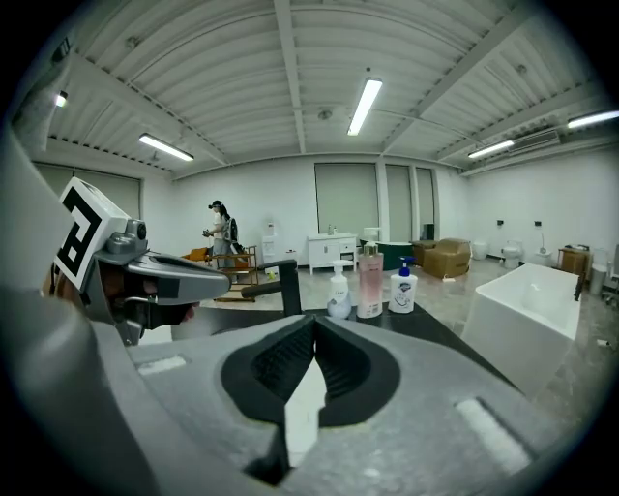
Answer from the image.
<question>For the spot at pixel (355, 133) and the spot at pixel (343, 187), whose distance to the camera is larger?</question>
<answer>spot at pixel (343, 187)</answer>
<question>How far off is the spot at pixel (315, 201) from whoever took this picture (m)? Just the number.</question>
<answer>3.34</answer>
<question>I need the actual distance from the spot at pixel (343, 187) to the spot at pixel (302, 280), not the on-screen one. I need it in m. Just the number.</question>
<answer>2.40</answer>
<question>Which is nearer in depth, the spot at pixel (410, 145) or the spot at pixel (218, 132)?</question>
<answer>spot at pixel (218, 132)</answer>
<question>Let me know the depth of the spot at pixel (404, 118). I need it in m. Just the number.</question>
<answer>1.90</answer>
